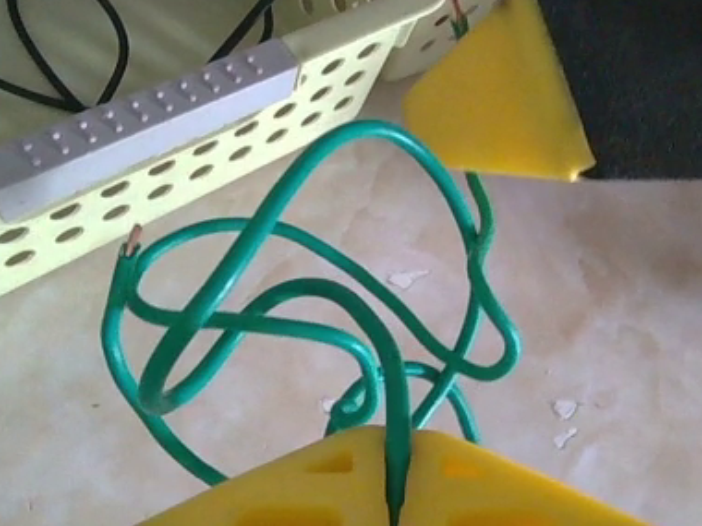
distance from camera to the spot at pixel [302, 499]?

7.6 cm

If I'm looking through this camera, how far away is the spot at pixel [294, 131]?

25.3 cm

Guess how far the spot at pixel [562, 263] is from the lens.

28.0 cm

For this image, determine the depth of the spot at pixel [26, 307].

22.8 cm

